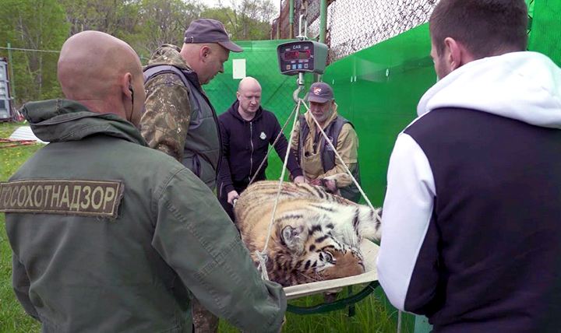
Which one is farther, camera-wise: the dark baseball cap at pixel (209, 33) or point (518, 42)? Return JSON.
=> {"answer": "dark baseball cap at pixel (209, 33)"}
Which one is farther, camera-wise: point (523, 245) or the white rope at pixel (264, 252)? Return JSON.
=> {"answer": "white rope at pixel (264, 252)"}
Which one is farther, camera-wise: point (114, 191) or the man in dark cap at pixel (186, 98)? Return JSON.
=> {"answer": "man in dark cap at pixel (186, 98)"}
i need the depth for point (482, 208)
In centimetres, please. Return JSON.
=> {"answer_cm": 175.3}
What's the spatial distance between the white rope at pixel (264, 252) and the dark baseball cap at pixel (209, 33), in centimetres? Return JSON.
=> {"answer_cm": 107.7}
